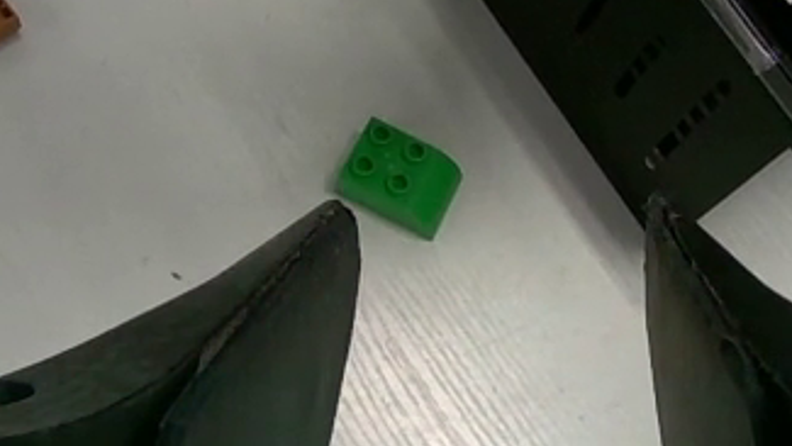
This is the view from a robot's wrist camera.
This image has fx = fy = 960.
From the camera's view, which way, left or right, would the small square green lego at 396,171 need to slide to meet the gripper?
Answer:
right
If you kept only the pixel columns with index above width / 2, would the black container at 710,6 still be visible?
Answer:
yes
